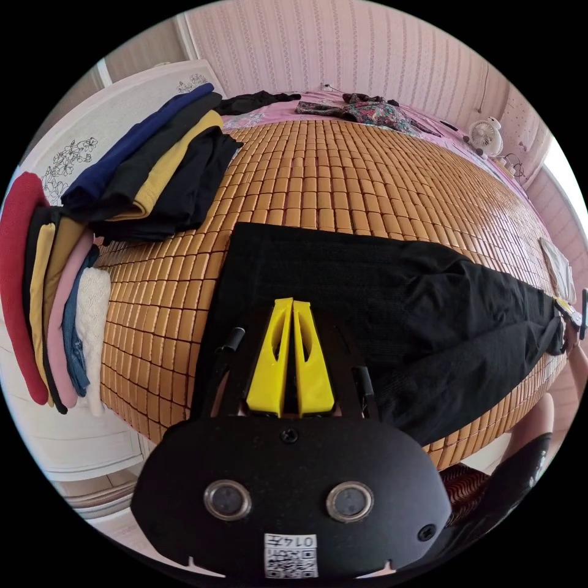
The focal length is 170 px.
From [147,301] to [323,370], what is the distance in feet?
0.748

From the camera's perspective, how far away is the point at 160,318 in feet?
0.546

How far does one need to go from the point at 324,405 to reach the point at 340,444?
1.9 centimetres

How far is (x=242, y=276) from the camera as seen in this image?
164 millimetres

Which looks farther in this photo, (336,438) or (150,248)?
(150,248)

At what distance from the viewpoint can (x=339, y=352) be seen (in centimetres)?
8.2

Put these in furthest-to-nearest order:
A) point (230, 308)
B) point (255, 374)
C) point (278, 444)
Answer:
1. point (230, 308)
2. point (255, 374)
3. point (278, 444)

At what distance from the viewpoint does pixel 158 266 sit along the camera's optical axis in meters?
0.173

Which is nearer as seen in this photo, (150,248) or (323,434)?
(323,434)

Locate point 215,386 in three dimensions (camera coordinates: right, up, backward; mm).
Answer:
(-35, -38, -64)

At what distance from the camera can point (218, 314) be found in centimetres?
15.5

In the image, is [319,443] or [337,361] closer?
[319,443]

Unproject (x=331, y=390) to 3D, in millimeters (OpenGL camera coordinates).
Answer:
(15, -38, -65)

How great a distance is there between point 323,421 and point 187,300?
0.177 metres

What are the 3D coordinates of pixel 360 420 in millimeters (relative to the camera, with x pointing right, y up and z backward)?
(22, -42, -49)

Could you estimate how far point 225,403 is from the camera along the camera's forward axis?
0.058 meters

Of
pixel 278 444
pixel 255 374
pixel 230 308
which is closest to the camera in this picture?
pixel 278 444

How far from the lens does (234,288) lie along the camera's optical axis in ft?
0.526

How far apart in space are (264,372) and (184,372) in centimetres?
14.6

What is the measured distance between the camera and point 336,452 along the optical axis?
0.041 metres

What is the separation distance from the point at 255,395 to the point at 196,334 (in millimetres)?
128

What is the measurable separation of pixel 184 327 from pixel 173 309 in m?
0.027

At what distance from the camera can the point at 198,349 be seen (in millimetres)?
155
